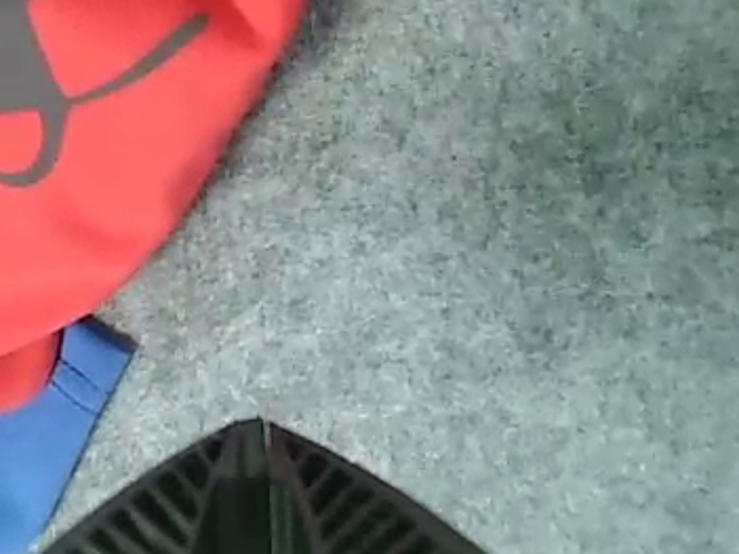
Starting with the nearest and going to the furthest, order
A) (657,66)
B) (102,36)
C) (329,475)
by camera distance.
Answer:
1. (329,475)
2. (102,36)
3. (657,66)

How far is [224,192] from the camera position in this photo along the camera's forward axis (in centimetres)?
21.6

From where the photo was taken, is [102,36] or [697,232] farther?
[697,232]

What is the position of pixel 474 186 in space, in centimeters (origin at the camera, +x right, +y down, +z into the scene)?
(2.3, -2.0, 20.8)

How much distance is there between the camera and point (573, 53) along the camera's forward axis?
8.02 inches

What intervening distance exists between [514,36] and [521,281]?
5.2cm

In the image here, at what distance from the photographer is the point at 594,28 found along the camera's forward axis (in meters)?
0.20

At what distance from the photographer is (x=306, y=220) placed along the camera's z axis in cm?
21.3

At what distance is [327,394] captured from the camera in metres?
0.21

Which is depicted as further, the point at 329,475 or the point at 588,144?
the point at 588,144

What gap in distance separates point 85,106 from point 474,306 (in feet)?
0.30

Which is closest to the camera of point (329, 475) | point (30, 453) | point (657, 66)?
point (329, 475)

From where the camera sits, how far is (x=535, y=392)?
0.677ft

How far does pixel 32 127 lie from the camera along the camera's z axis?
162 mm

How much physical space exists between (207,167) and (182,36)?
0.04 meters

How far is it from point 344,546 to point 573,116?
0.13m

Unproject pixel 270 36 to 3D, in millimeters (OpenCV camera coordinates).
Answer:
(-17, -41, 163)

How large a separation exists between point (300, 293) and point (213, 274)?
0.02 meters

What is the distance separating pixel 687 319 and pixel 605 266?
0.02 metres

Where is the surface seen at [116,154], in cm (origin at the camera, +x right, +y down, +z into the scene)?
(-4.5, -2.2, 16.8)

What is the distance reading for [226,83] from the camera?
162mm

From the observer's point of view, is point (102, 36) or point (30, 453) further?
point (30, 453)

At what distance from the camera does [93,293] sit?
0.19 metres
